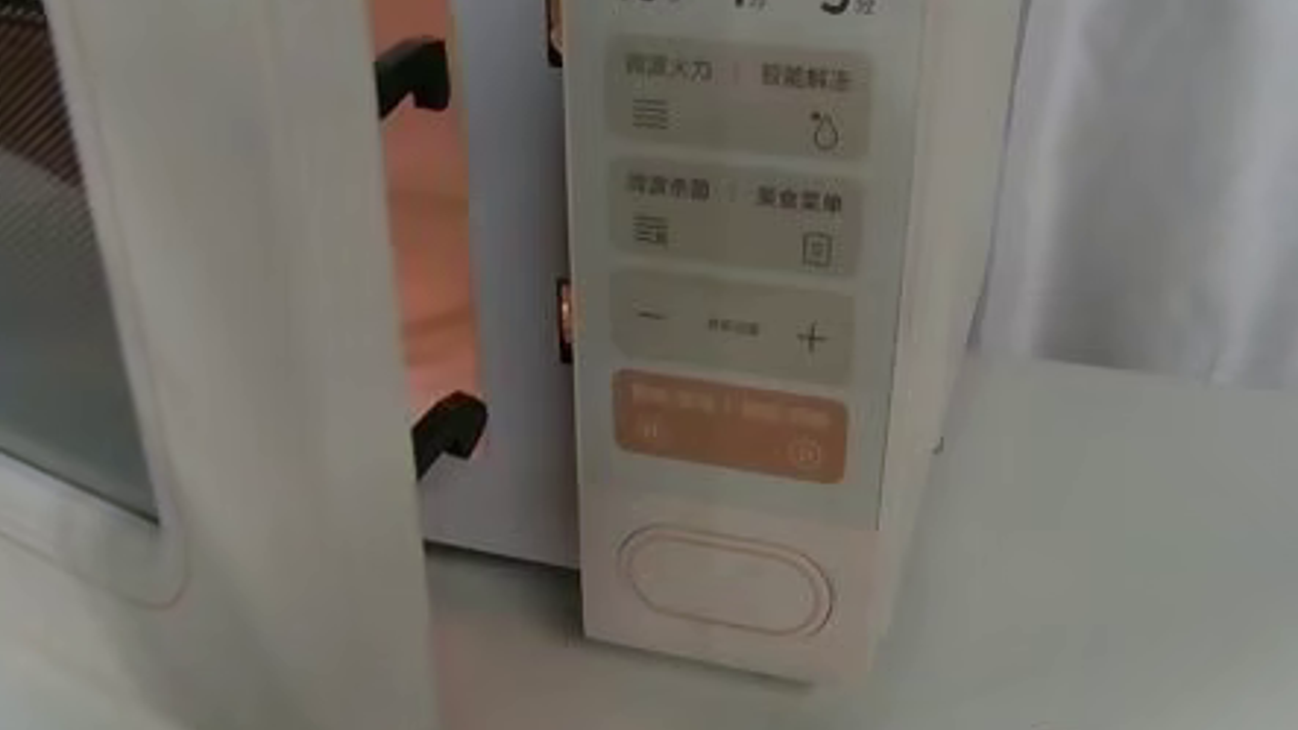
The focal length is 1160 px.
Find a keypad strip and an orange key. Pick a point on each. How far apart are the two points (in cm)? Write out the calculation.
Keypad strip: pixel (733, 221), depth ≈ 25.7 cm
Orange key: pixel (725, 426), depth ≈ 28.1 cm
Gap across the image ≈ 4.6 cm
Depth gap = 28.1 - 25.7 = 2.4 cm
Straight-line distance = sqrt(gap across the image^2 + depth gap^2) = sqrt(4.6^2 + 2.4^2) = 5.2 cm
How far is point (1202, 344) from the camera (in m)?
0.59
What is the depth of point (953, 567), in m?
0.39
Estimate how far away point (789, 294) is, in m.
0.26
